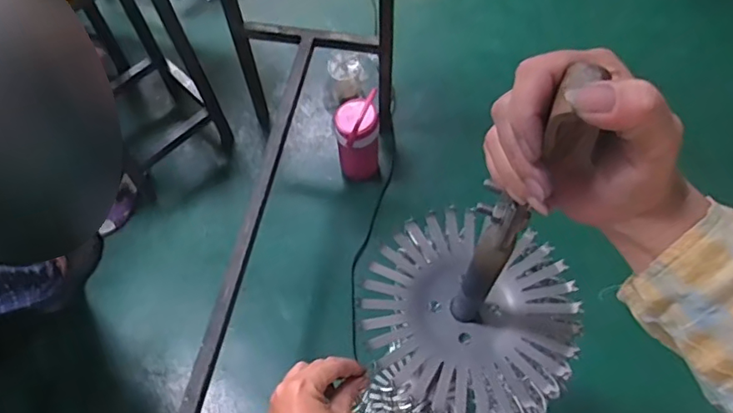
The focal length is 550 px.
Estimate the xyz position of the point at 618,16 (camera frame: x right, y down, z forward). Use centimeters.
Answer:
(80.5, -60.9, 181.3)

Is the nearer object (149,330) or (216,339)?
(216,339)

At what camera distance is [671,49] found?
185.7 cm

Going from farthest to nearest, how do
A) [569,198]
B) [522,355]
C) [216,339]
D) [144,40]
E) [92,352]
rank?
[144,40] > [92,352] > [216,339] > [522,355] > [569,198]

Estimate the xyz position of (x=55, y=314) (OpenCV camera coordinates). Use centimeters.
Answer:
(-75.5, 26.3, 127.8)

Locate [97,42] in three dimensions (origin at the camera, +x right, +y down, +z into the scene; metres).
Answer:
(-0.805, -0.490, 1.602)

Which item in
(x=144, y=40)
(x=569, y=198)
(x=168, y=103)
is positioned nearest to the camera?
(x=569, y=198)

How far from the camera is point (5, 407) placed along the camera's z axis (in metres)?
1.246

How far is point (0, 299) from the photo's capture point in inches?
41.21

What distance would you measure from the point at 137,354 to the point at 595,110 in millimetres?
1290

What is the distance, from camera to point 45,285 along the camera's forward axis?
125.5cm

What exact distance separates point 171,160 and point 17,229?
551 millimetres

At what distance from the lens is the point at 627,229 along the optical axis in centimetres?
29.7

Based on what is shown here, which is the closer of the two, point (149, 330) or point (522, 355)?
point (522, 355)

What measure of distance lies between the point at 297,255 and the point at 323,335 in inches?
10.08

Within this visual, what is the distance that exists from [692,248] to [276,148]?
951 mm

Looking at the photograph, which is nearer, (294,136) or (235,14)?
(235,14)

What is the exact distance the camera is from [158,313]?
1.331 m

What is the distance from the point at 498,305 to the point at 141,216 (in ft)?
3.845

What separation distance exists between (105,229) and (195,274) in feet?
0.925

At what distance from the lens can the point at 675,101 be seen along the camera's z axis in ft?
6.315

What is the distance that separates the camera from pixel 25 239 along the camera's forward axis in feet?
5.204

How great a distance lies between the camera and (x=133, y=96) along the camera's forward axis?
1.663 meters
